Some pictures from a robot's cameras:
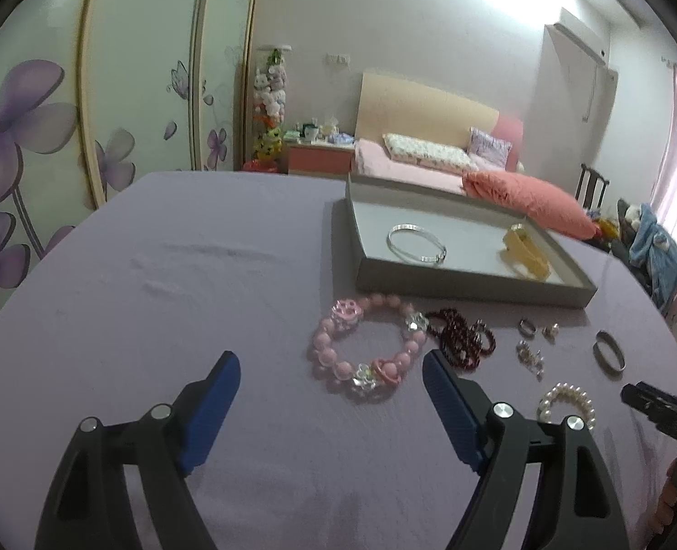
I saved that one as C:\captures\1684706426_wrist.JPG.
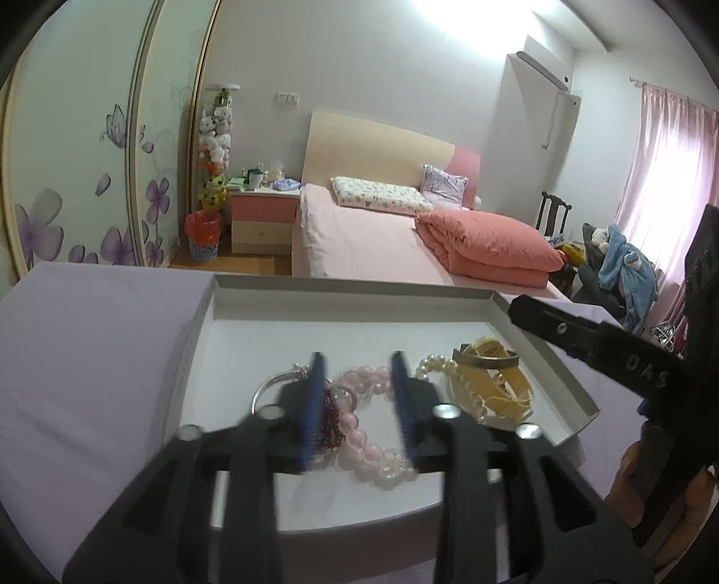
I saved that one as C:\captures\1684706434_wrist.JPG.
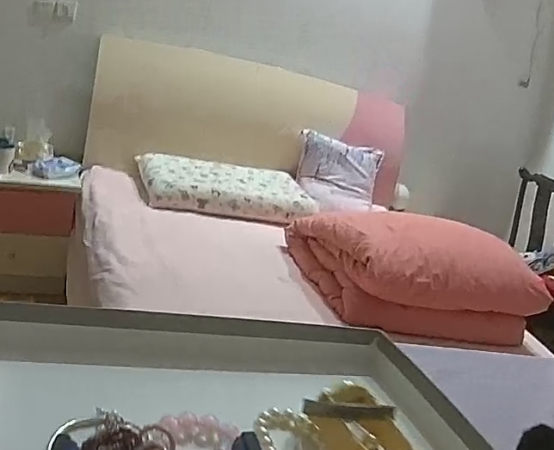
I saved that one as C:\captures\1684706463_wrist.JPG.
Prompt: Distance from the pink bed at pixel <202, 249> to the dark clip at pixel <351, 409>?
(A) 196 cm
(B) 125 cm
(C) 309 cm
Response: (B)

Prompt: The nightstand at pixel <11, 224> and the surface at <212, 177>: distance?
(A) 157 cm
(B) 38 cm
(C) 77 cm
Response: (C)

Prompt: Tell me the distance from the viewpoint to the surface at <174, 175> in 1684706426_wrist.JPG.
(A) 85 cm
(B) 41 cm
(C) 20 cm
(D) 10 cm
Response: (B)

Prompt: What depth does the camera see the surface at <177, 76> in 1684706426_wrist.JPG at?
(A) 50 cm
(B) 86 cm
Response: (B)

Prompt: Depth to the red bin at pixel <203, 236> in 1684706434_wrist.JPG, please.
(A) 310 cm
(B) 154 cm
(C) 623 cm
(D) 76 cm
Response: (B)

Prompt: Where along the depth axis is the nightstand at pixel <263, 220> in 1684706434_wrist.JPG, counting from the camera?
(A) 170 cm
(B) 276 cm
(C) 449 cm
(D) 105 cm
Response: (A)

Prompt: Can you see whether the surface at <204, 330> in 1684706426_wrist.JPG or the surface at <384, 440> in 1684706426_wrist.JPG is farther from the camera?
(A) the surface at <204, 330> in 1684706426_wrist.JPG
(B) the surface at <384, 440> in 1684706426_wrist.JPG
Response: (A)

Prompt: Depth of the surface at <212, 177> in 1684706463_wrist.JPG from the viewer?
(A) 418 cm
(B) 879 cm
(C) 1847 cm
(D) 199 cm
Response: (D)

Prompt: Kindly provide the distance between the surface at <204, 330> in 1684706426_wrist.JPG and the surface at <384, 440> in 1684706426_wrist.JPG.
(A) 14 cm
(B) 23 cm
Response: (A)

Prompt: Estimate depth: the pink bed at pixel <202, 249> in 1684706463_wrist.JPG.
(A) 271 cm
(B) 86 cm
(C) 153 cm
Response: (C)

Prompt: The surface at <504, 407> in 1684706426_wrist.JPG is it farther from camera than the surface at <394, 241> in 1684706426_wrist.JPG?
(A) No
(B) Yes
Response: (A)

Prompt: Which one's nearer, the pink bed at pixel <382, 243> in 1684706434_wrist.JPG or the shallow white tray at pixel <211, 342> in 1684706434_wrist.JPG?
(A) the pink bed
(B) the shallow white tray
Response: (B)

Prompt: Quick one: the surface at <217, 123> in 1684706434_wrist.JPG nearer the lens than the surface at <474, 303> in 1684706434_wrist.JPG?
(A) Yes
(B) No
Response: (B)

